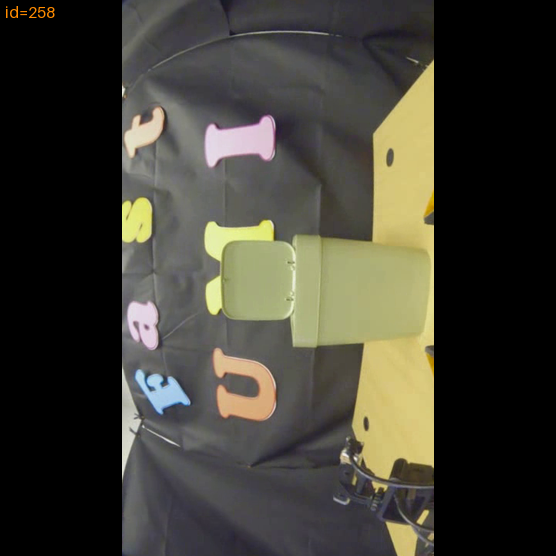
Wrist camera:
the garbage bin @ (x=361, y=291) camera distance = 40.2 centimeters
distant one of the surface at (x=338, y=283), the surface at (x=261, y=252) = the surface at (x=261, y=252)
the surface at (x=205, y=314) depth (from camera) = 95.5 centimeters
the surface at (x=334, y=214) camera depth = 79.5 centimeters
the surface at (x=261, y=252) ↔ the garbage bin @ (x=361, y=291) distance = 29.4 centimeters
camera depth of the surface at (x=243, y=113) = 72.3 centimeters
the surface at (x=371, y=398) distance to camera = 67.7 centimeters
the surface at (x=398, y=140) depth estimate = 49.9 centimeters
